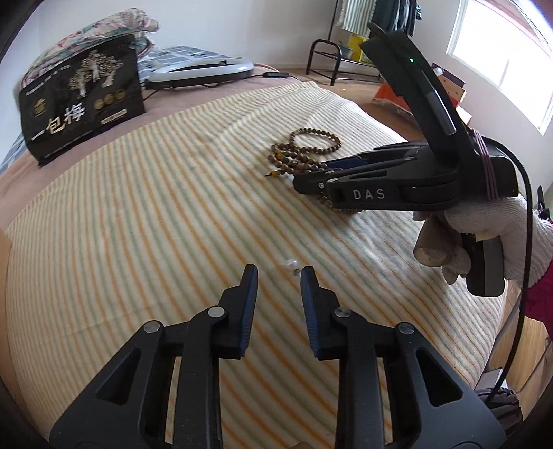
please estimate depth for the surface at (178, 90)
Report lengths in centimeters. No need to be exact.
About 34 cm.
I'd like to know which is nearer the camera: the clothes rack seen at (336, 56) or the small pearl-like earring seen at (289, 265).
The small pearl-like earring.
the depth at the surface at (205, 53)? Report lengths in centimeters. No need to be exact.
About 72 cm.
